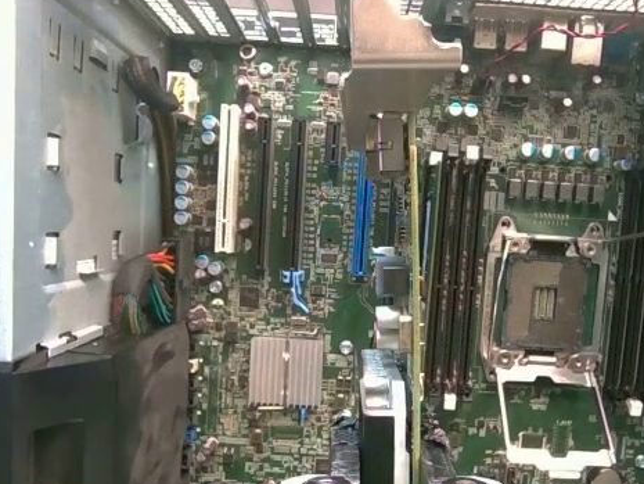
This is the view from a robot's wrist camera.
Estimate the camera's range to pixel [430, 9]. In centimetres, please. 26.1 cm.
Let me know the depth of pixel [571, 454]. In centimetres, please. 28.7 cm.
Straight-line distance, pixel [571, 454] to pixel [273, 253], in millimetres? 208 mm.
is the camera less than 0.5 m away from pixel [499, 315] Yes.
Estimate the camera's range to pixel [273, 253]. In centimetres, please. 33.8 cm.
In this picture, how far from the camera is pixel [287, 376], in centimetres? 33.6 cm.
